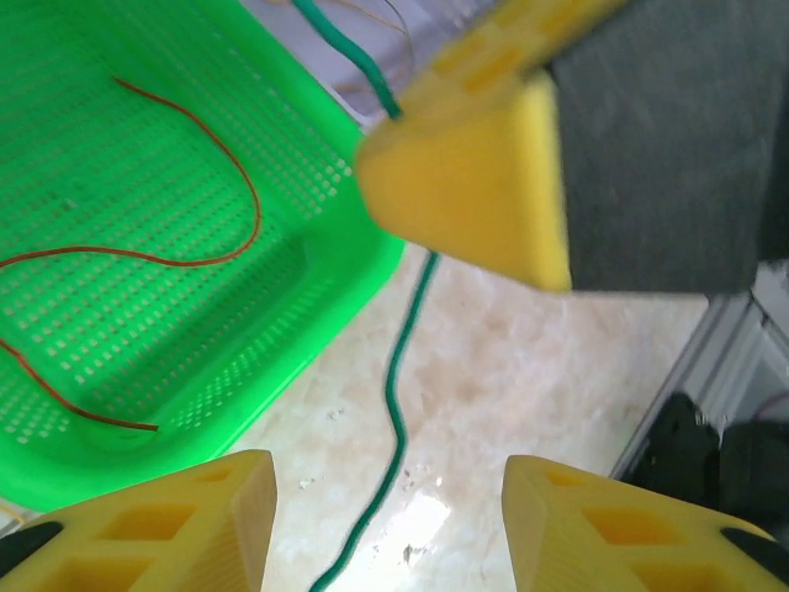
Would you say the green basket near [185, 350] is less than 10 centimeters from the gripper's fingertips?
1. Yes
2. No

2

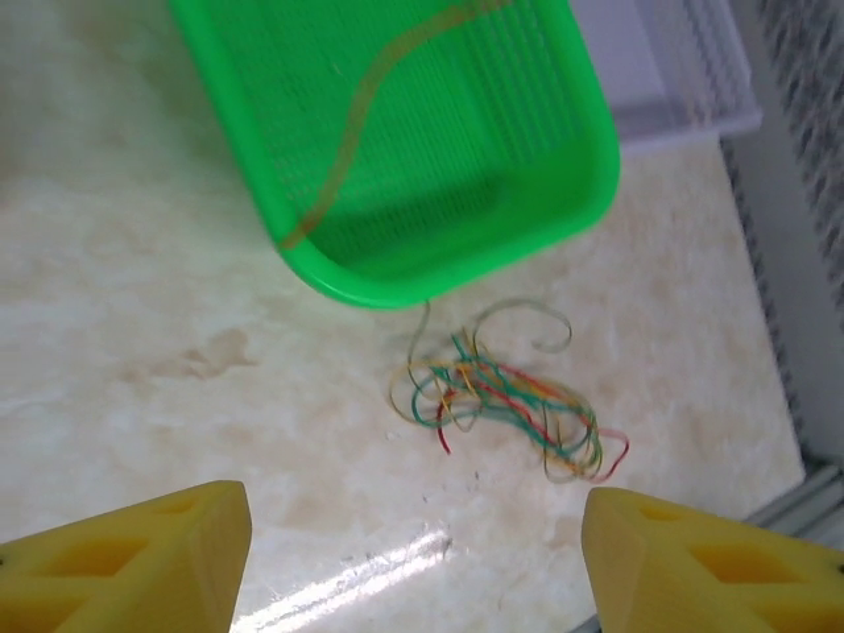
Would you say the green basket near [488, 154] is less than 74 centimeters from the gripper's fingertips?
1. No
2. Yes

2

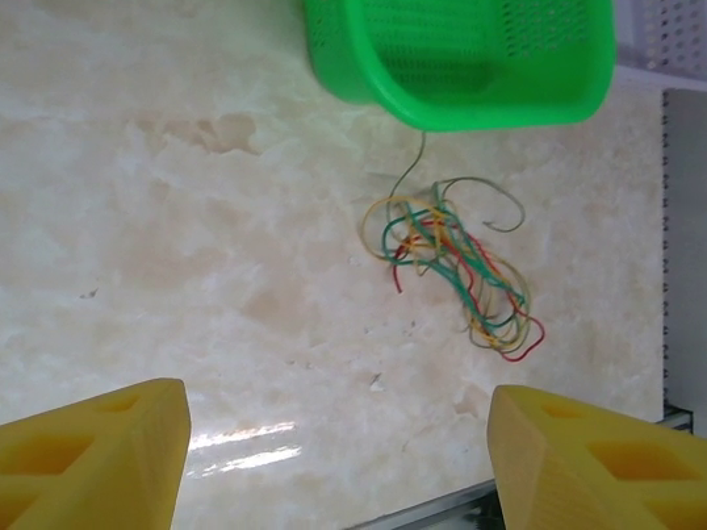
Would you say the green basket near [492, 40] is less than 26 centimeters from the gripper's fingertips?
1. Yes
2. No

2

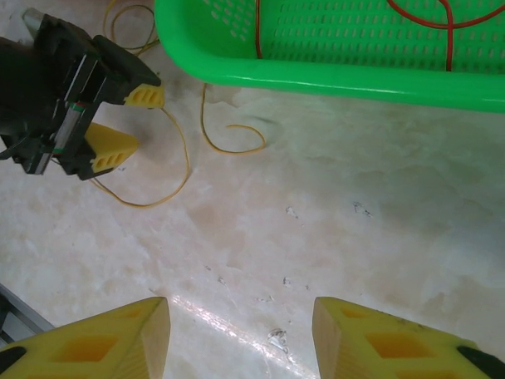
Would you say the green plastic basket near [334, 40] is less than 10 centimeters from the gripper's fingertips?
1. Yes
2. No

2

